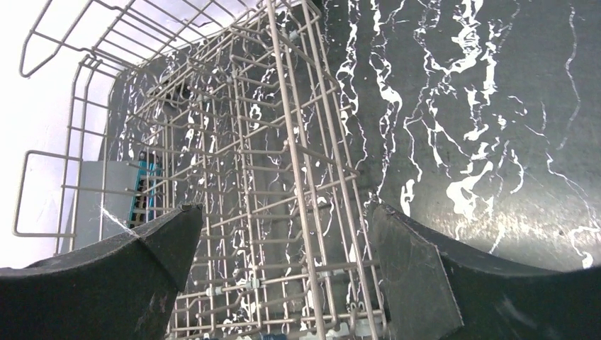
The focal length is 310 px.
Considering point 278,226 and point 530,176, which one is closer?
point 530,176

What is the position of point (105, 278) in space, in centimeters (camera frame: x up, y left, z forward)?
(-2.6, 4.9, 7.6)

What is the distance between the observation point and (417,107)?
13.33 inches

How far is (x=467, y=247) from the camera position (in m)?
0.089

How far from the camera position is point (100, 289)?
7.4 centimetres

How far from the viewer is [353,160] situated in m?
0.372

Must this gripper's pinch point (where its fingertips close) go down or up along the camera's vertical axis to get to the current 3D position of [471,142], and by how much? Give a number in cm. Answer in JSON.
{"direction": "up", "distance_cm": 4.8}

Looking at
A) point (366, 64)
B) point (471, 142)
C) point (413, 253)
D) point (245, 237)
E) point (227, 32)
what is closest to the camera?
point (413, 253)

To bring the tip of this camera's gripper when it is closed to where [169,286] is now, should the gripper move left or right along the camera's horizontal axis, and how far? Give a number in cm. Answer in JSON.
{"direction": "left", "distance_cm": 4.1}

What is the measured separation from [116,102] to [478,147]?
2.788 ft

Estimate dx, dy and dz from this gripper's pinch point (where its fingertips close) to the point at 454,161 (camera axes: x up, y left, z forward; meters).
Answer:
(0.029, -0.162, 0.157)

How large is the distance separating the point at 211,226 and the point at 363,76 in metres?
0.323

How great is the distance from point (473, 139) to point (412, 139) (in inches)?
2.34

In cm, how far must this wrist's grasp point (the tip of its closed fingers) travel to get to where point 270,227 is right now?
28.6

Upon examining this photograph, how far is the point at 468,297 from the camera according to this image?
0.219 feet

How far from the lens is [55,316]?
0.061 metres

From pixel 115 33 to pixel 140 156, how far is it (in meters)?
0.319

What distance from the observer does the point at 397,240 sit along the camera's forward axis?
0.373 ft

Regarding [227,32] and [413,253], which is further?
[227,32]

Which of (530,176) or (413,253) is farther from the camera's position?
(530,176)

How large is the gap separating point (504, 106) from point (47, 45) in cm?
94.5

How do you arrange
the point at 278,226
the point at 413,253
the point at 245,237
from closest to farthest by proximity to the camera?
the point at 413,253 → the point at 278,226 → the point at 245,237

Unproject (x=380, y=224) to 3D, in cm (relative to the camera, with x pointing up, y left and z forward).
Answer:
(-2.3, -3.5, 13.7)

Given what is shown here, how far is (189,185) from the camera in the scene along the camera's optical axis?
1.808 ft

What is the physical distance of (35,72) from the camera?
71.1cm

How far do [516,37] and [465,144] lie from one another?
0.112 m

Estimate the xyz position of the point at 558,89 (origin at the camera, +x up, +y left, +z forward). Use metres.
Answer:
(0.074, -0.227, 0.268)
